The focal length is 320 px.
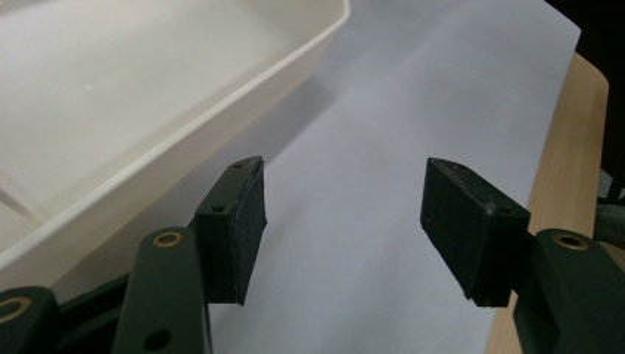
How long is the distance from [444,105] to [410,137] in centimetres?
5.1

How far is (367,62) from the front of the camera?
8.98 inches

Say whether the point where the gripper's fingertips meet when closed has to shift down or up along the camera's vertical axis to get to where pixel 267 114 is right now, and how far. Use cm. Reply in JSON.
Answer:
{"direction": "up", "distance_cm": 3.7}

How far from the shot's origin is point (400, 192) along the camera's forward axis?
185 millimetres

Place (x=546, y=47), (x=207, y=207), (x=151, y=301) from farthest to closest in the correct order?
(x=546, y=47) > (x=207, y=207) > (x=151, y=301)

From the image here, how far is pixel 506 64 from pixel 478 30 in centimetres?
4.3

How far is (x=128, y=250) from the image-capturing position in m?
0.124

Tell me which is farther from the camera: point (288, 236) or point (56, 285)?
point (288, 236)

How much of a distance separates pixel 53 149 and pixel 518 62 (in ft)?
1.181

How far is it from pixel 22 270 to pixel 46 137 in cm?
7.4

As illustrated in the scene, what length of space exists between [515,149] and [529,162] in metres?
0.015

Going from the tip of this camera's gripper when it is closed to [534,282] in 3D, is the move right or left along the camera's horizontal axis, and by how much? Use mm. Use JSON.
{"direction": "right", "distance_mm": 36}

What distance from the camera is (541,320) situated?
0.063m

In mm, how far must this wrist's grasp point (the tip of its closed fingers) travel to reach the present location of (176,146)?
55

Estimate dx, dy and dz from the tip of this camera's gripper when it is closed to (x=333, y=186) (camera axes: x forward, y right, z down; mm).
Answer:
(60, 1, 3)

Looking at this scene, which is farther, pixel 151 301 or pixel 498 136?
pixel 498 136

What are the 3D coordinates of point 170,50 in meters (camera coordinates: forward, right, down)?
(0.172, -0.077, -0.069)

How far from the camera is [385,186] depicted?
0.601ft

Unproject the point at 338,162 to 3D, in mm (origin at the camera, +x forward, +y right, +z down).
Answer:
(179, 14, -8)

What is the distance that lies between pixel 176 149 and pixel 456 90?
22.1 centimetres

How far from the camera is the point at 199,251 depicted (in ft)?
0.237

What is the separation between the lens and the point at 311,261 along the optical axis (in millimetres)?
149

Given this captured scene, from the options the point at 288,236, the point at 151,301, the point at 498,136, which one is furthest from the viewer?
the point at 498,136

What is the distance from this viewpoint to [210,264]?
73 millimetres

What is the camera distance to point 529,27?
13.54 inches

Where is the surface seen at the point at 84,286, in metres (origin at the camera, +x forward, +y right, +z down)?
(0.114, -0.082, 0.039)

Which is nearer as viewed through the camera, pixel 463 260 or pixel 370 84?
pixel 463 260
